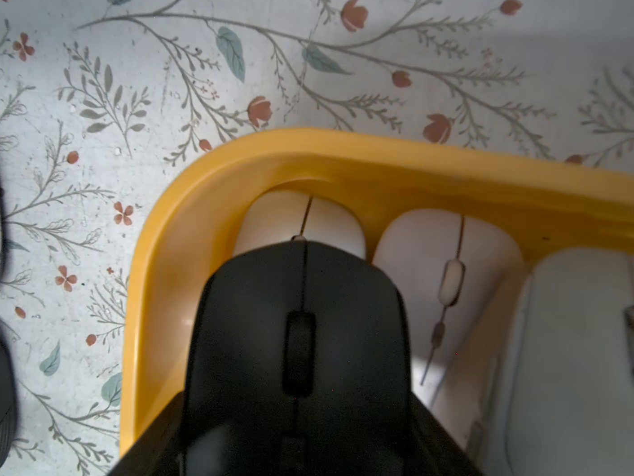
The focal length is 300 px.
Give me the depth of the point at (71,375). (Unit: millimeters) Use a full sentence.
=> Seen from the camera, the point at (71,375) lies at a depth of 179 millimeters.
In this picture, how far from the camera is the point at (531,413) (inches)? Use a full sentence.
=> Seen from the camera, the point at (531,413) lies at a depth of 3.2 inches.
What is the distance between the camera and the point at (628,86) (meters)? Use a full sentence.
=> The camera is separated from the point at (628,86) by 0.122 meters.
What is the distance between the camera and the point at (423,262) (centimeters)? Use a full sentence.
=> Measured from the camera, the point at (423,262) is 11.7 centimeters away.
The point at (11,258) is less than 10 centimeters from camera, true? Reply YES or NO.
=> NO
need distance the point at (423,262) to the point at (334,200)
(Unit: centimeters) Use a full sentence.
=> As the crow flies, the point at (423,262) to the point at (334,200) is 4.1 centimeters.
